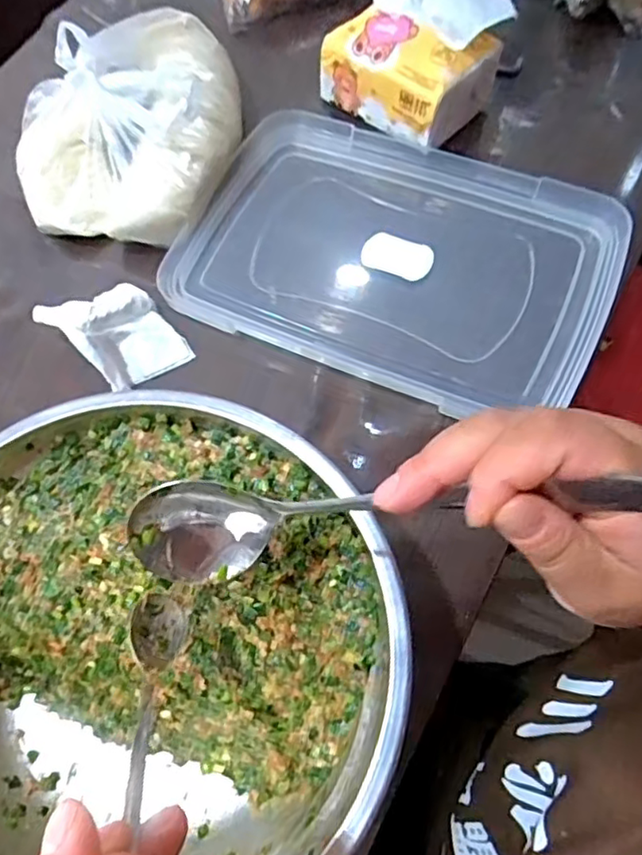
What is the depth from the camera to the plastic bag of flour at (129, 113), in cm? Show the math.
Opposite edges: (157, 8), (157, 248)
Real size across the view ≈ 19.2 cm
Size in pixels = 248 - 8 = 240 px
Focal length ≈ 620 px
Distance = focal length × real size / size in pixels = 620 × 19.2 / 240 = 49.6 cm
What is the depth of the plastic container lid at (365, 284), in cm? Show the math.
Opposite edges: (204, 209), (600, 341)
Real size across the view ≈ 31.5 cm
Size in pixels = √((600 - 204)² + (341 - 209)²) = 417 px
Distance = focal length × real size / size in pixels = 620 × 31.5 / 417 = 46.8 cm
